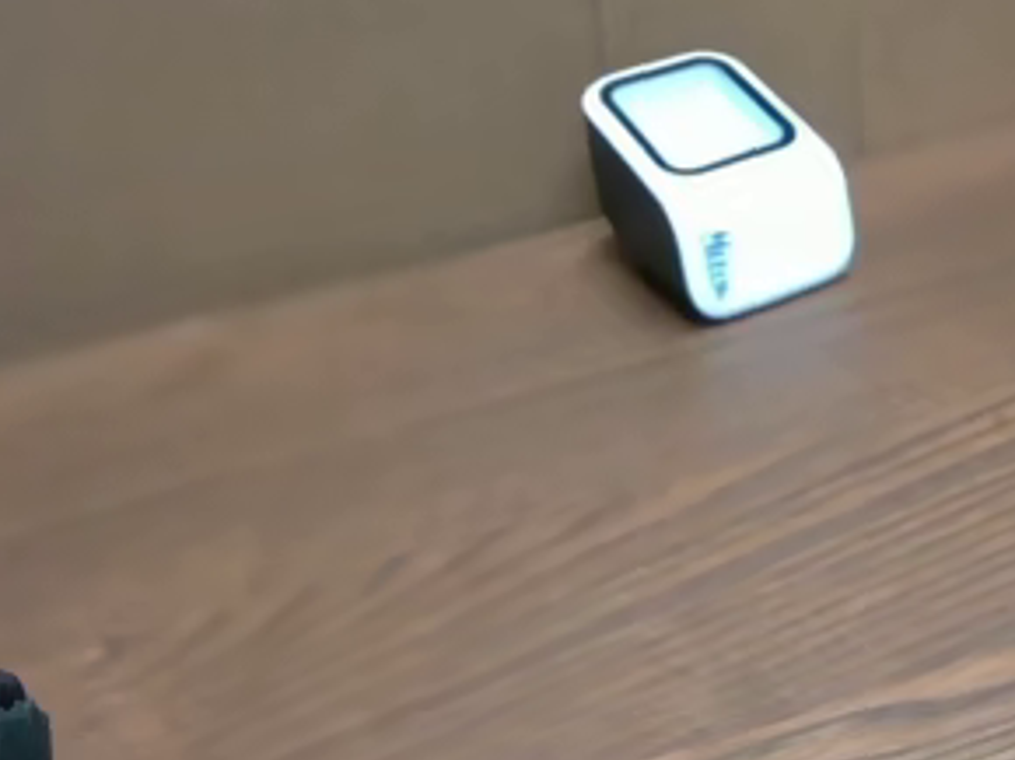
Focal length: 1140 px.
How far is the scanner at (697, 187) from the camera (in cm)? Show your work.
True size ≈ 11.2 cm
Edge pixels: (606, 218), (828, 144)
Apparent size = √((828 - 606)² + (218 - 144)²) = 234 px
Depth = focal length · true size / apparent size = 1140 · 11.2 / 234 = 54.6 cm
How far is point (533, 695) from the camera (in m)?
0.34
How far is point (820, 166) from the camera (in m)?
0.52
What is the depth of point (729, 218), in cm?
50.0
